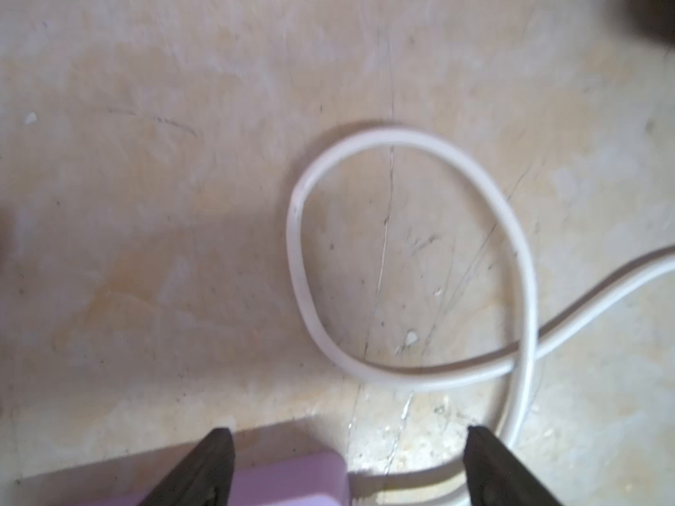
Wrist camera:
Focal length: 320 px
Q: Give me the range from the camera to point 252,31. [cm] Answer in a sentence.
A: From where the picture was taken, point 252,31 is about 17.3 centimetres away.
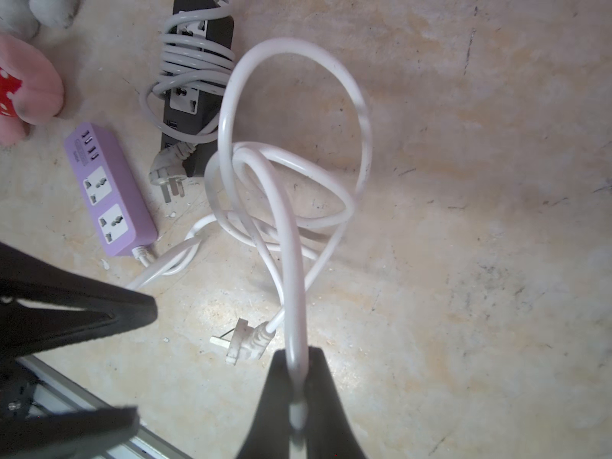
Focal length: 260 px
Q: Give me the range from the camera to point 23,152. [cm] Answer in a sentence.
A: From where the picture was taken, point 23,152 is about 36.6 centimetres away.
